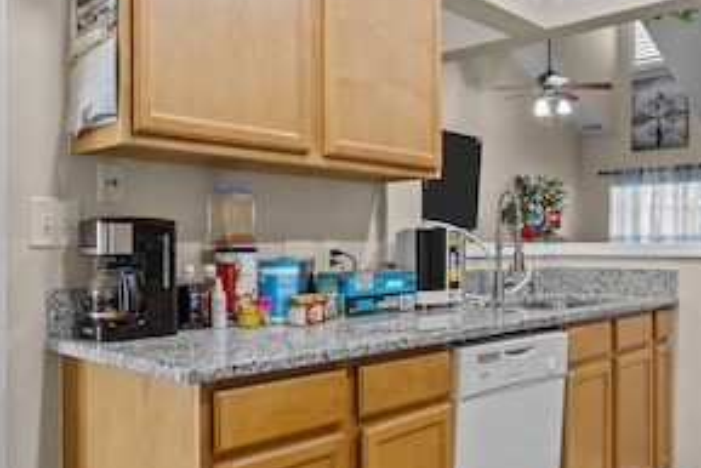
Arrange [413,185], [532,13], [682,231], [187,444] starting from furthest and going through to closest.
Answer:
[682,231]
[532,13]
[413,185]
[187,444]

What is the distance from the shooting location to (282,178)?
2.51m

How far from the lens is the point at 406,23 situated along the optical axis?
99.2 inches

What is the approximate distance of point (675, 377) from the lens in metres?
3.28

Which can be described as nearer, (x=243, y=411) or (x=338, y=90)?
(x=243, y=411)

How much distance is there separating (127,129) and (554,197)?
441 centimetres

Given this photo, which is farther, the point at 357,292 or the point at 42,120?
the point at 357,292

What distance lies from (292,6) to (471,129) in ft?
11.2

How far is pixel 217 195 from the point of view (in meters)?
2.28

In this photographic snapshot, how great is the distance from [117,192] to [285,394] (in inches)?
32.4

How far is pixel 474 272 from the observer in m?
3.61

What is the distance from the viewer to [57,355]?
190 centimetres

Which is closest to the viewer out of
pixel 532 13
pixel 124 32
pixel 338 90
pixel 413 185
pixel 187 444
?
pixel 187 444

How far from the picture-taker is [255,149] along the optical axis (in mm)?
2039

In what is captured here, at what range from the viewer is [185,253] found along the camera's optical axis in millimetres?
2222

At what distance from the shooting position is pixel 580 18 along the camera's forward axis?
3.60m

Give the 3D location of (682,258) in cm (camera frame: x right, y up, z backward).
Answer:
(152, -11, -327)

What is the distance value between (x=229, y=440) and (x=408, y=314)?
1.20m

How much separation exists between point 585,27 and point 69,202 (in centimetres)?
276

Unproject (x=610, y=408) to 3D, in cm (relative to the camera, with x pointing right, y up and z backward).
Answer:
(102, -69, -281)

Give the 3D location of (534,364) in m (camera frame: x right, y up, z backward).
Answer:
(0.60, -0.43, -2.33)

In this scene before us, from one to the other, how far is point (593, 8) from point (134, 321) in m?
2.76
